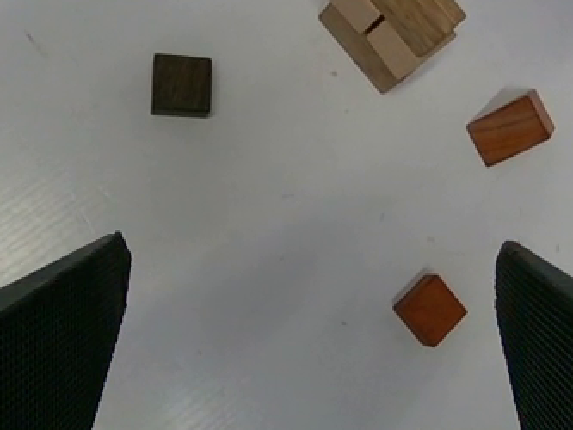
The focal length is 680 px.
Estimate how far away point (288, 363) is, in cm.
36.2
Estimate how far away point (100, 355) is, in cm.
13.3
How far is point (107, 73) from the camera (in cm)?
35.4
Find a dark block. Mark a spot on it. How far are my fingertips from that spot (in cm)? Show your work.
Where the fingertips would meet: at (308, 251), depth ~ 14.9 cm
Dark block: at (183, 79), depth ~ 35.3 cm
Ahead = object depth - fingertip depth = 35.3 - 14.9 = 20.4 cm
Right of the fingertips ~ -7.3 cm
Down from the fingertips ~ -6.5 cm
Straight-line distance = sqrt(ahead**2 + right**2 + down**2) = sqrt(20.4**2 + (-7.3)**2 + (-6.5)**2) = 22.6 cm
